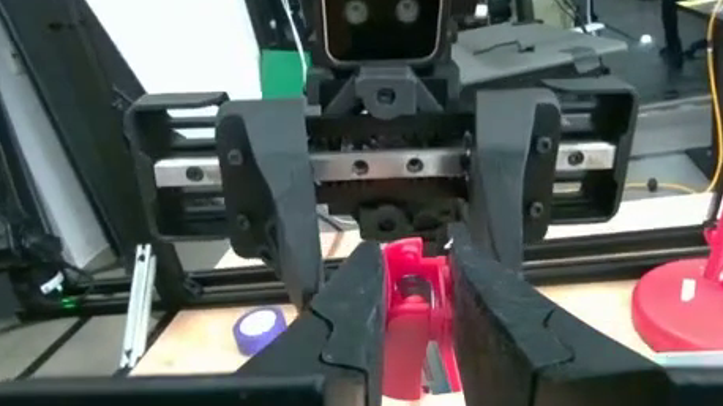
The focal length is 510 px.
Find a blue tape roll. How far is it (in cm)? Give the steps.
Position in the image: (259, 326)
Edges: (237, 345), (279, 309)
Size in pixels = sqrt((279 - 237)**2 + (345 - 309)**2) = 55 px
Actual size ~ 6.3 cm
Depth = focal length * actual size / size in pixels = 510 * 6.3 / 55 = 58.4 cm
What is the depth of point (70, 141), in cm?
283.0
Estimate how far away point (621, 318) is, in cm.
52.7
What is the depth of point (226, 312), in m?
0.695
